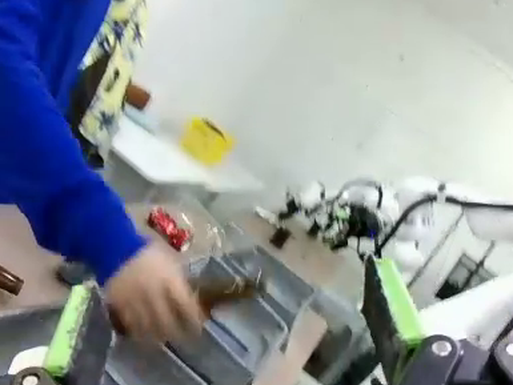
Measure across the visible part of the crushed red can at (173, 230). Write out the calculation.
Actual size ≈ 12.8 cm
Opposite edges: (151, 210), (188, 245)
Apparent size = sqrt((188 - 151)^2 + (245 - 210)^2) = 51 px
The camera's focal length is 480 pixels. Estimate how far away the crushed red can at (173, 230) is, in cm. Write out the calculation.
Depth = focal length * actual size / apparent size = 480 * 12.8 / 51 = 120.5 cm
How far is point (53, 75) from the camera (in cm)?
81.6
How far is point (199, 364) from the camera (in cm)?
66.5
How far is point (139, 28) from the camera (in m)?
1.516
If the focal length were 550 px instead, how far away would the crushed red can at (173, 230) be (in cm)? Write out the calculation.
Depth = focal length * actual size / apparent size = 550 * 12.8 / 51 = 138.0 cm
